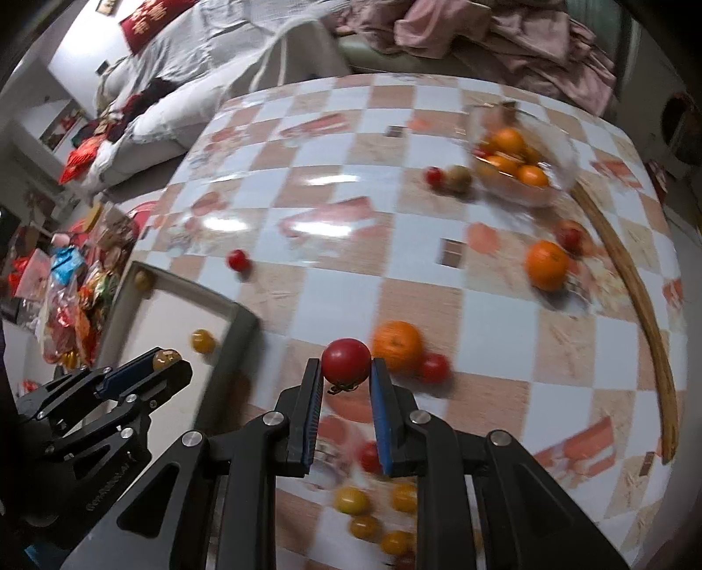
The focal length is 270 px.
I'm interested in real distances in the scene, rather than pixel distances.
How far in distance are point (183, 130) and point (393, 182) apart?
1324mm

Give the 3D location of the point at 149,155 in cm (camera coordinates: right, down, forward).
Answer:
(-122.3, -89.8, 117.6)

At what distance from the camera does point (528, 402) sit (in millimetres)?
154

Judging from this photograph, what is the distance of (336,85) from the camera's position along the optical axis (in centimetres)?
33.5

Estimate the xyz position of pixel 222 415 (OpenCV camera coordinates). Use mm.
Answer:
(-109, 103, 206)

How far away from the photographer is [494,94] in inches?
10.19

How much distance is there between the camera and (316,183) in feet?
0.88

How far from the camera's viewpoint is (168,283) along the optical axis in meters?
0.27

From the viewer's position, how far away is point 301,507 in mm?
165

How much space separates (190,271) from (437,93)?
402 mm

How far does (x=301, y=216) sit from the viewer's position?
0.841 ft

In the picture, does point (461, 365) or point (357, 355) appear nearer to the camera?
point (357, 355)

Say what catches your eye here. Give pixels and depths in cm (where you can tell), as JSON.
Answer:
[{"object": "glass bowl", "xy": [558, 143]}, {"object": "curved wooden stick", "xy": [636, 297]}, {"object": "orange", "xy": [396, 346], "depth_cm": 16.5}, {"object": "red tomato", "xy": [346, 359], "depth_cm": 11.0}]

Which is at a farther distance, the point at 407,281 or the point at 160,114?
the point at 160,114

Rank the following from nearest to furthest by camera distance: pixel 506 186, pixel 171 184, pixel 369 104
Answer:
pixel 506 186 < pixel 369 104 < pixel 171 184

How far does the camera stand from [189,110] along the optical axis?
0.86 m

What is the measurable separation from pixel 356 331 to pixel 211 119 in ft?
4.08

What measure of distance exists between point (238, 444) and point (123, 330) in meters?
0.33
